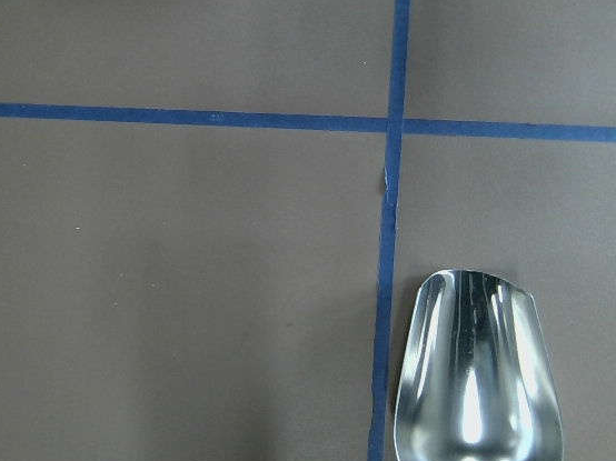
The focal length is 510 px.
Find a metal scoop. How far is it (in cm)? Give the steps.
Position in the image: (478, 422)
Edge pixels: (399, 386), (553, 386)
Apparent size = 553 - 399 = 154 px
Physical size ≈ 9.3 cm
Depth = focal length * physical size / apparent size = 510 * 9.3 / 154 = 30.8 cm
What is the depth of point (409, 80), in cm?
34.6
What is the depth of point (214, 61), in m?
0.36
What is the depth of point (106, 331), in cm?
36.0
